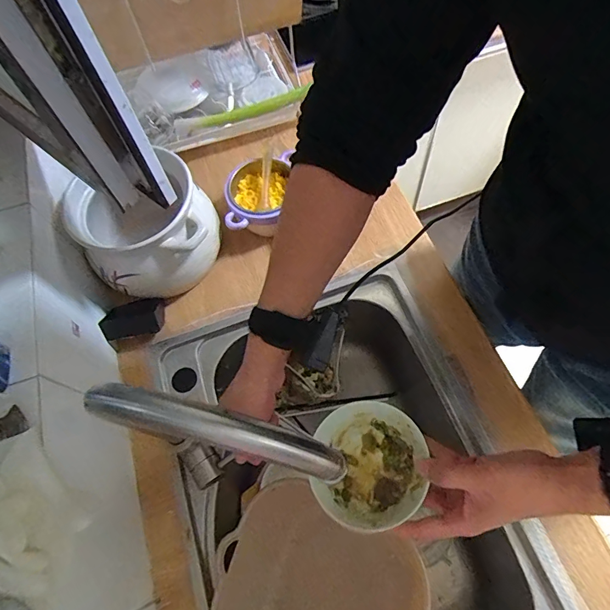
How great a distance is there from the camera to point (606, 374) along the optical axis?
1.630ft

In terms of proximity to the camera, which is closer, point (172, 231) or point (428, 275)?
point (172, 231)

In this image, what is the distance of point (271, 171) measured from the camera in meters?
0.72

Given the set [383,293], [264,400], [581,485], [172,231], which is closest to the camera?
[581,485]

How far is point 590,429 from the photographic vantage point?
1.300ft

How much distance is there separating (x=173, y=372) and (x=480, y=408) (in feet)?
1.52

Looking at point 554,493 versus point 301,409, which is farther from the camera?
point 301,409

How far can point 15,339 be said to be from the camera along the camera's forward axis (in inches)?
18.56

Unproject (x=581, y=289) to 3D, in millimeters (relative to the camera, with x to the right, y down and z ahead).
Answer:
(254, -14, 381)

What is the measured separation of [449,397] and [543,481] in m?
0.26

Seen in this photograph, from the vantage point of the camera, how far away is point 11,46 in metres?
0.31

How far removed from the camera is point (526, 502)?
367mm

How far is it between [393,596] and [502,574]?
176 mm

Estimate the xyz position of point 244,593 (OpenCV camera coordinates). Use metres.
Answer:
(-0.079, 0.378, 0.543)

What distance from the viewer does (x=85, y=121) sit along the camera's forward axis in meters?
0.39

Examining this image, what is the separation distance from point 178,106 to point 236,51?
0.16 m

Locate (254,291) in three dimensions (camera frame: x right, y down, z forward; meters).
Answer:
(-0.084, -0.023, 0.696)

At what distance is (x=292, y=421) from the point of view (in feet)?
2.60

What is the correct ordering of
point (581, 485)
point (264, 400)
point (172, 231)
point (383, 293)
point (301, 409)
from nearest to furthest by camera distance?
point (581, 485)
point (264, 400)
point (172, 231)
point (383, 293)
point (301, 409)

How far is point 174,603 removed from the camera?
1.721 feet

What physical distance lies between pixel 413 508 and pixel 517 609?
283mm

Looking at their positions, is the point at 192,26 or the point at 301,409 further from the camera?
the point at 301,409

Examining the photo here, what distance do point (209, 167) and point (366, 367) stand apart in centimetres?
49.8
